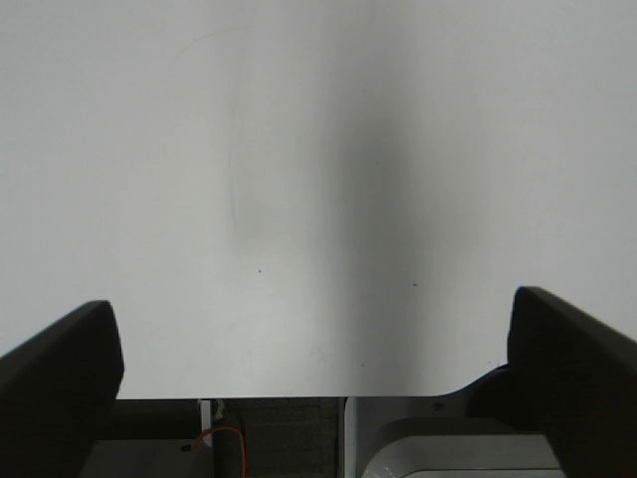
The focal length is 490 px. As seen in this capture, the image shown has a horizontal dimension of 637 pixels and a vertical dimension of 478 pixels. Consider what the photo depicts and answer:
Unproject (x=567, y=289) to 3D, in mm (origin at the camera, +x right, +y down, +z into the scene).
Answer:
(169, 49, 334)

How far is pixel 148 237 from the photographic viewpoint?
32.6 cm

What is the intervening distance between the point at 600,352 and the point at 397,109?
25.3 cm

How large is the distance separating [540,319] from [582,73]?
0.275m

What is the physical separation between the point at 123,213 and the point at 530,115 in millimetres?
275

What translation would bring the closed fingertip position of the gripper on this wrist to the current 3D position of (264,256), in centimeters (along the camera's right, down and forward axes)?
(-3.5, -0.5, 20.8)

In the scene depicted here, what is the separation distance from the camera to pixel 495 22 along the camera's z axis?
0.319 meters

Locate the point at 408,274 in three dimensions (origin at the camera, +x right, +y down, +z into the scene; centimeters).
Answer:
(6.2, 3.9, 33.2)

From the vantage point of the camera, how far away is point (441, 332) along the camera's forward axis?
335 millimetres

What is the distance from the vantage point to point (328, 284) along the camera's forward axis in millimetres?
331

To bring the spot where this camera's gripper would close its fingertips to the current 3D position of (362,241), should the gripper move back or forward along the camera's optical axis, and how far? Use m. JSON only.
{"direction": "forward", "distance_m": 0.209}

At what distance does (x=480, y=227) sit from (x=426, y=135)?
2.80 inches

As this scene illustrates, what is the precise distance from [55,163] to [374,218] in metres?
0.211

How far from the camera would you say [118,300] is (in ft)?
1.079

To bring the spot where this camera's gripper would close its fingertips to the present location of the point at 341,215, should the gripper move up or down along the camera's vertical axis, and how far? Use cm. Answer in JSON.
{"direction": "up", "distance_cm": 3.3}

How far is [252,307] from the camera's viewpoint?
0.331 meters

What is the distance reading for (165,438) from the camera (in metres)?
1.030

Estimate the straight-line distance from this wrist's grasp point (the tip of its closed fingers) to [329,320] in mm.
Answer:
216

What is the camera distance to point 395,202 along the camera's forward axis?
0.328 metres

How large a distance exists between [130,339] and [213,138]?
14.5 cm

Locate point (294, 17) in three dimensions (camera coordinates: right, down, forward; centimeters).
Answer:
(-1.4, -12.8, 31.6)

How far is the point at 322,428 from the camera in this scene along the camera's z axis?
1034 millimetres
